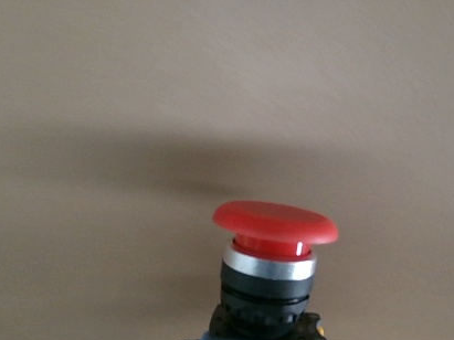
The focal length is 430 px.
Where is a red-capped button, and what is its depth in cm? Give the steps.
Pixel: (271, 230)
Opposite edges: (217, 223), (335, 240)
Span in pixels = √((335 - 217)² + (240 - 223)²) = 119 px
Actual span ≈ 3.8 cm
Depth = focal length · actual span / span in pixels = 430 · 3.8 / 119 = 13.7 cm
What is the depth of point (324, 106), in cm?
25.9
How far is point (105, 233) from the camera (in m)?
0.26
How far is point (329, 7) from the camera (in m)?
0.25
